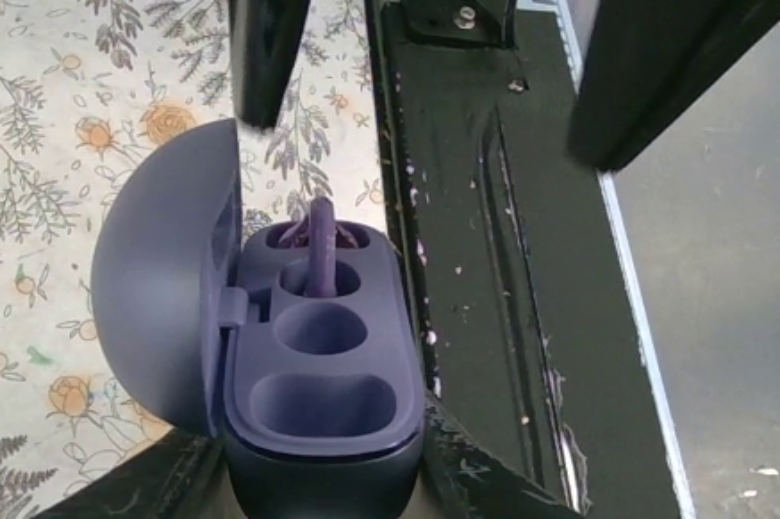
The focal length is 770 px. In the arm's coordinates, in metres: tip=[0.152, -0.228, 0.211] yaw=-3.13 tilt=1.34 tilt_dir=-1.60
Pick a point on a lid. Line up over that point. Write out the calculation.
Lid: pixel (170, 234)
Where the gripper would land: (322, 400)
Error right in the picture ≈ -0.030 m
Error up in the picture ≈ 0.004 m
Picture right, in the arm's axes = (cos(yaw), sin(yaw)) = (cos(-3.13), sin(-3.13)) = (-1.000, -0.012)
Picture up, in the arm's axes = (-sin(yaw), cos(yaw)) = (0.012, -1.000)
Move = error right × picture right + error up × picture up = -0.030 × (-1.000, -0.012) + 0.004 × (0.012, -1.000) = (0.030, -0.004) m
New position = tip + move = (0.152, -0.228) + (0.030, -0.004) = (0.182, -0.232) m
Length of the move = √(0.030² + (-0.004)²) = 0.030 m
Lined up before the move (within 0.02 m)? 0.030 ≥ 0.02, so no
